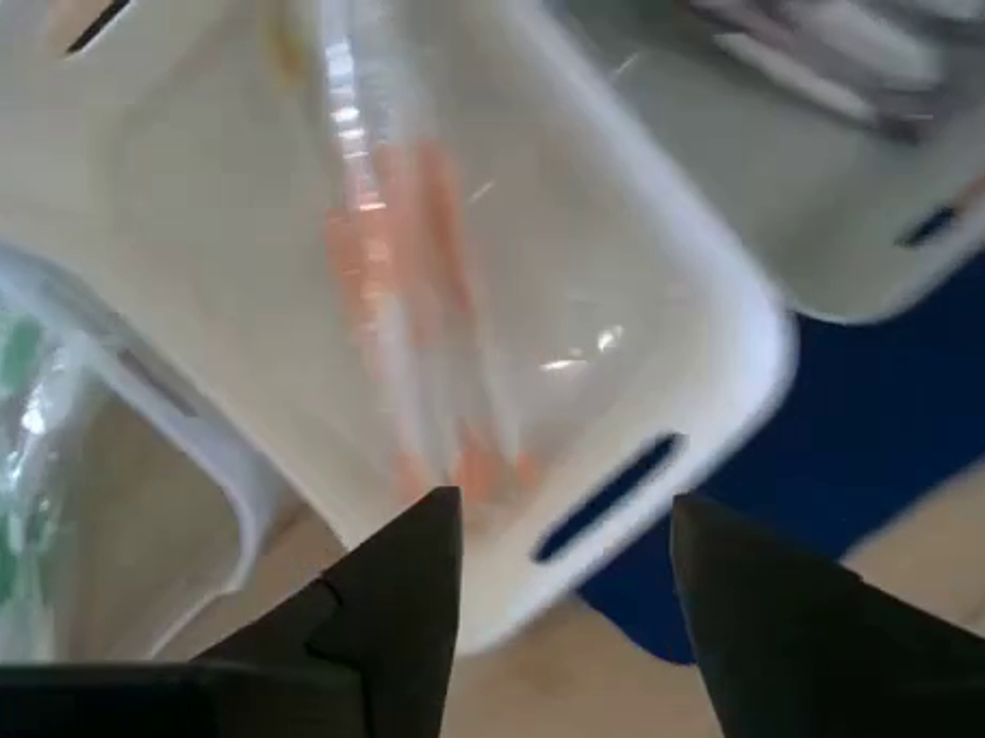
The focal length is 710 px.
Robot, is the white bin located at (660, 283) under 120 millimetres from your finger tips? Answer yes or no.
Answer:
No
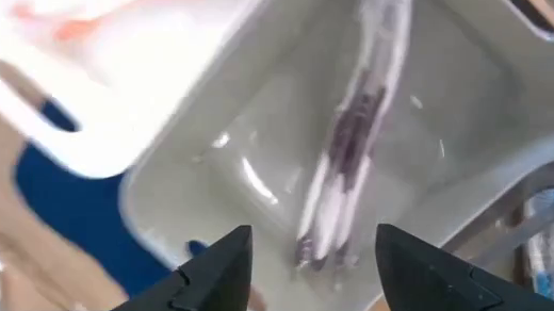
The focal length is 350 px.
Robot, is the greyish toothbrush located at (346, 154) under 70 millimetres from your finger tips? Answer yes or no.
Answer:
No
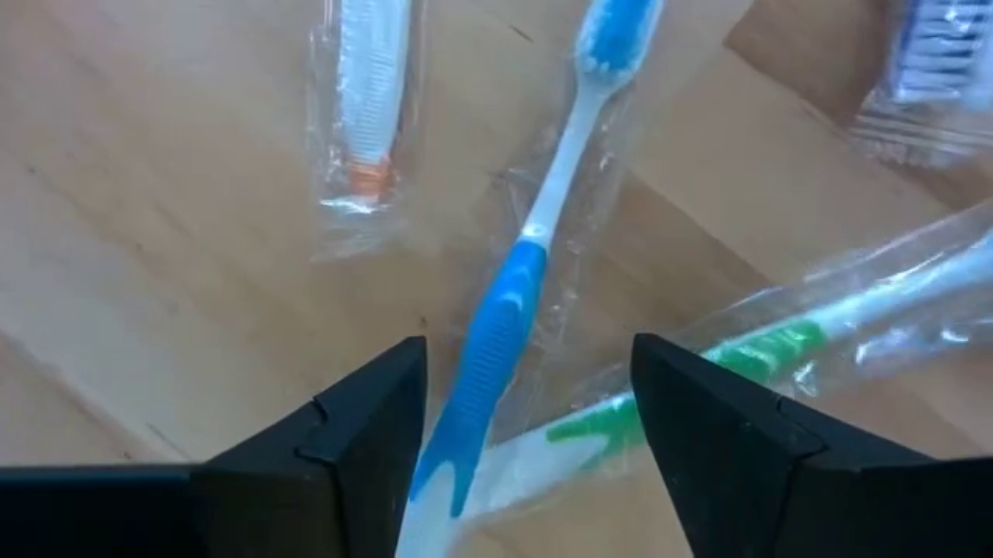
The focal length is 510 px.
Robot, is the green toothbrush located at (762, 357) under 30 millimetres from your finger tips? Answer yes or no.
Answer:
No
